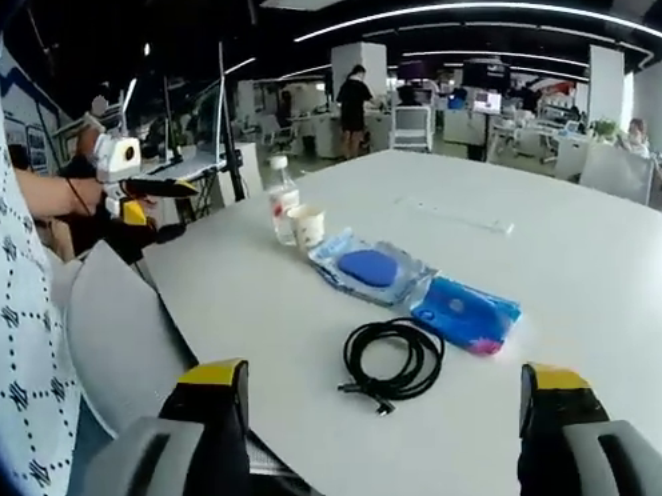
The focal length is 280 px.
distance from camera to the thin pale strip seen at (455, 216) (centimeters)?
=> 61.5 cm
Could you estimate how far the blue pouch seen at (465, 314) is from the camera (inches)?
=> 13.1 in
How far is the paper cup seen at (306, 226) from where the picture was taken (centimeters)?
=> 49.8 cm
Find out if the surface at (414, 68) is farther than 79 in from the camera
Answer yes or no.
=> yes
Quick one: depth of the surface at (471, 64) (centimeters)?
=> 258.9 cm
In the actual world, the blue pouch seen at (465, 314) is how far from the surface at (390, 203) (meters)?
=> 0.445 m
